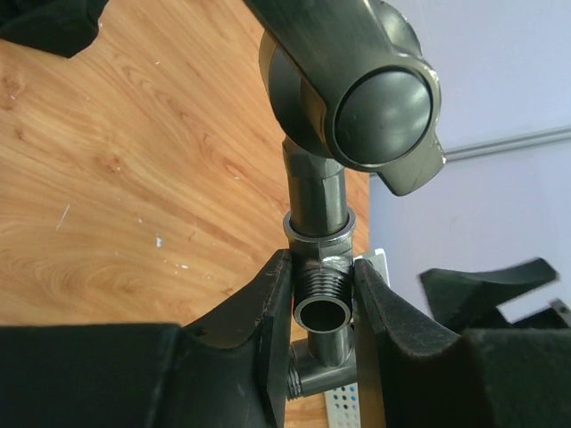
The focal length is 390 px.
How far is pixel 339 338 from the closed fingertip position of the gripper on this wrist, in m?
0.035

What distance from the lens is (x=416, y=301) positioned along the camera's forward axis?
0.914m

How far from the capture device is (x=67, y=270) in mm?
314

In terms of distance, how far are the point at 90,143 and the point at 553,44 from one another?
847 millimetres

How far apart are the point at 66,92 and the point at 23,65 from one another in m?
0.032

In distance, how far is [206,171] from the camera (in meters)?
0.470

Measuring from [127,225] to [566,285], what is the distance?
85.4 centimetres

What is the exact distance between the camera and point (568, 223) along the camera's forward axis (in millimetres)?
804

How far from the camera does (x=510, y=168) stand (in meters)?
0.925

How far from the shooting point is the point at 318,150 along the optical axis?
10.8cm

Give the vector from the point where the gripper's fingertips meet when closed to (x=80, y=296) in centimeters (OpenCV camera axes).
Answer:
(-17.6, 4.5, 17.1)

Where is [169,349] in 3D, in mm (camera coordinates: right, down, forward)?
(-12, 14, 41)

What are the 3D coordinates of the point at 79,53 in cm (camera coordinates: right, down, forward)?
(-17.6, -13.9, 35.1)

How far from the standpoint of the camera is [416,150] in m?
0.102

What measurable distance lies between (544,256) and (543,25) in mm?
483

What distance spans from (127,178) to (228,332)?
32.9 centimetres

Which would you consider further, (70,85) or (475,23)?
(475,23)

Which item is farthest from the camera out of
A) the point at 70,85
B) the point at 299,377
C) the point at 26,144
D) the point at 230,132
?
the point at 230,132

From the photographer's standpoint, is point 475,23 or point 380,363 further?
point 475,23

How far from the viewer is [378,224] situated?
1058mm

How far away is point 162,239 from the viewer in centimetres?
39.8

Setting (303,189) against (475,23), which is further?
(475,23)

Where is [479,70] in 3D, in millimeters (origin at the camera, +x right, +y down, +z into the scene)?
(430, -318, 811)

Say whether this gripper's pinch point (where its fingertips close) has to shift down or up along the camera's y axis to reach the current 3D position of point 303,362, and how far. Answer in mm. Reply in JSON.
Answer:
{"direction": "down", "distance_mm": 46}

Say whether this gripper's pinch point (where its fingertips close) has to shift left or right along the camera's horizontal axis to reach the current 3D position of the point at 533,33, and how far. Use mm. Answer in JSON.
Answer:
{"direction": "right", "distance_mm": 476}

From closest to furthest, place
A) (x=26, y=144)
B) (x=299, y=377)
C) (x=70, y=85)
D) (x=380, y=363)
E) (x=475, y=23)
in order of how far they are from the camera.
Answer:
1. (x=380, y=363)
2. (x=299, y=377)
3. (x=26, y=144)
4. (x=70, y=85)
5. (x=475, y=23)

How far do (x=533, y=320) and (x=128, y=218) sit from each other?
357 millimetres
